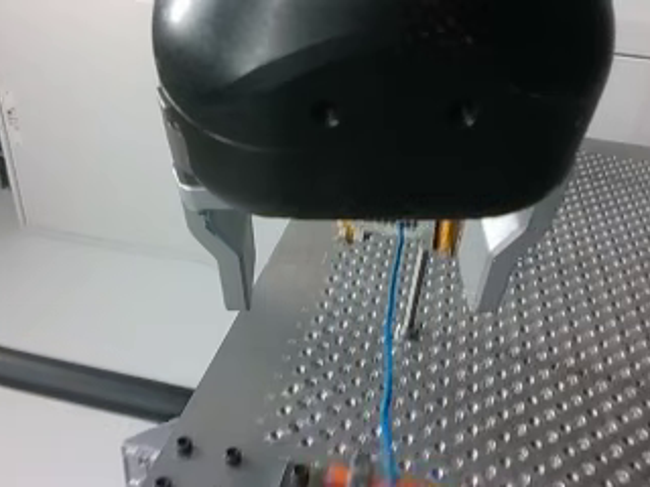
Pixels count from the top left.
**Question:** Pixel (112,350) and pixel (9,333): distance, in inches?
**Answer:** 10.0

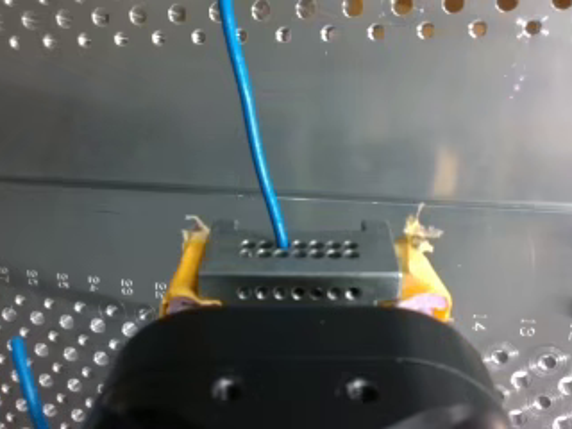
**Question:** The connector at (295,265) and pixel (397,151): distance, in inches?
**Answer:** 5.3

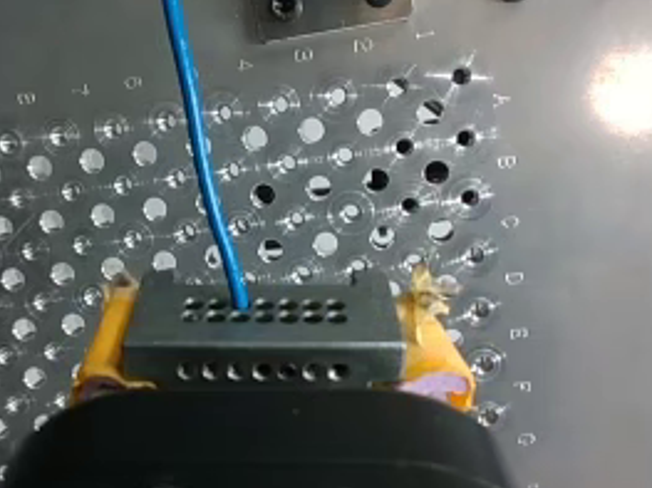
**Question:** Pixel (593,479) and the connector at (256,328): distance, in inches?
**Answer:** 8.3

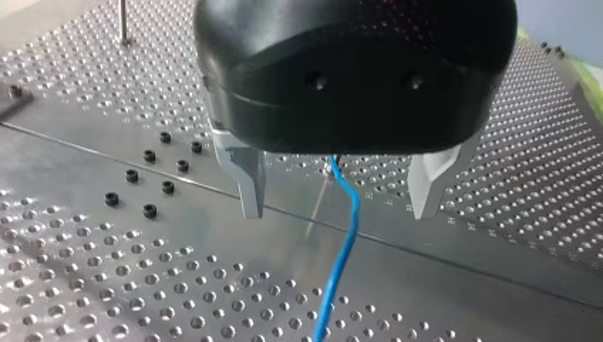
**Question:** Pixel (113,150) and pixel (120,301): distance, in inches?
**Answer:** 6.0

